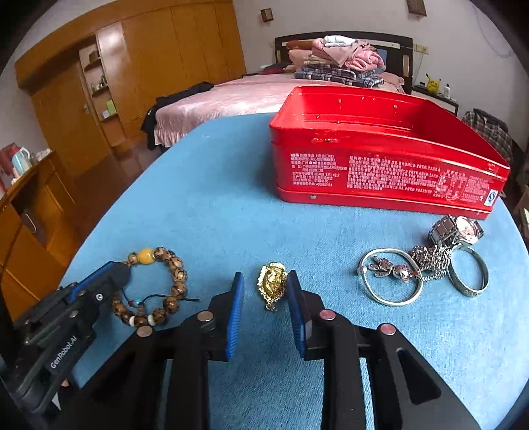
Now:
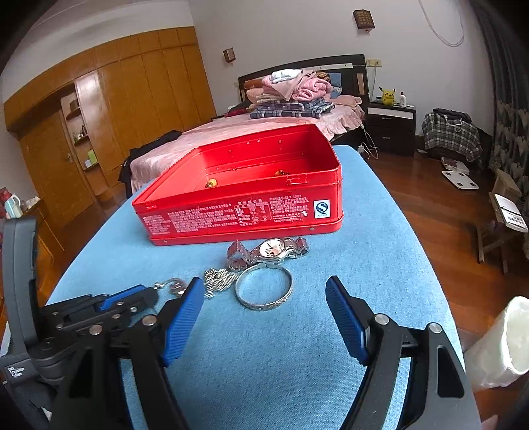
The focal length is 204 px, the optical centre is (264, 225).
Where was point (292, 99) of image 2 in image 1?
[344, 66]
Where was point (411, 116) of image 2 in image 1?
[453, 110]
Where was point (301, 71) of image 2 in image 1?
[355, 41]
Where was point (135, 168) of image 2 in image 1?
[162, 116]
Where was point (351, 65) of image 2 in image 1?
[398, 46]
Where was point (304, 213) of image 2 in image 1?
[481, 198]
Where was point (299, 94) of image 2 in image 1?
[352, 62]
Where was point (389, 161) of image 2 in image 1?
hidden
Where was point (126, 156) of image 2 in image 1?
[150, 105]
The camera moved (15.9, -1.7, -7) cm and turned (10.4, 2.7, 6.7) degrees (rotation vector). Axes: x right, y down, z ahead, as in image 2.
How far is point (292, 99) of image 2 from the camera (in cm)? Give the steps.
Match in image 1: (344, 66)
Lens distortion: too large to triangulate
Estimated depth ≈ 119.6 cm
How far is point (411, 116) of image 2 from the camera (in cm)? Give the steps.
Match in image 1: (453, 110)
Lens distortion: too large to triangulate
Estimated depth ≈ 124.8 cm
